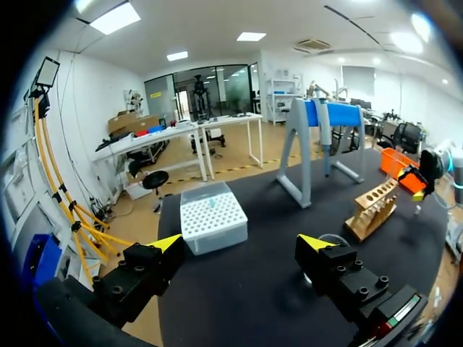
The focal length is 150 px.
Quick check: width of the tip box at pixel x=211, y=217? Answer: approximately 0.133 m
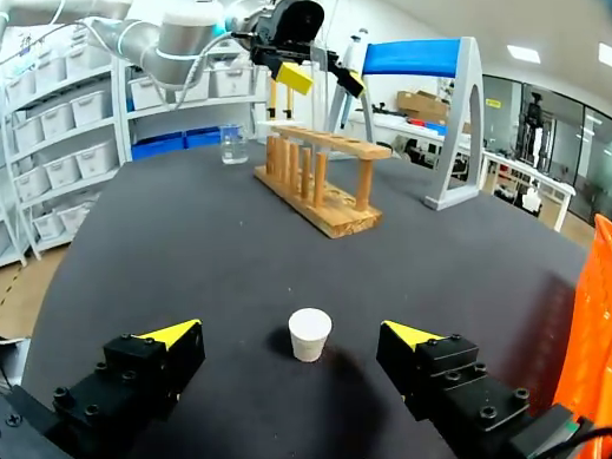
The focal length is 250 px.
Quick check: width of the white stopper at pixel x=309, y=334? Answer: approximately 0.018 m
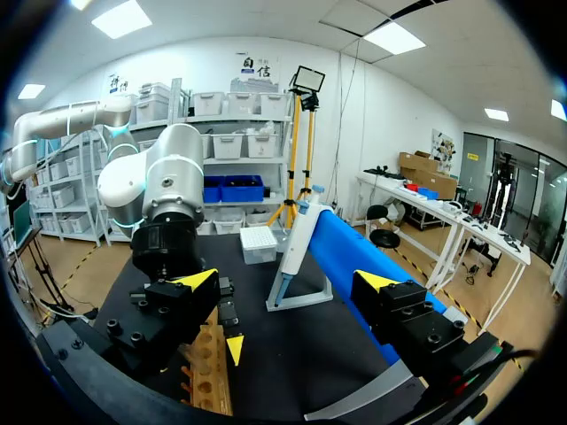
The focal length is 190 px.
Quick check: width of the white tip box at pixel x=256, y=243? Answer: approximately 0.108 m
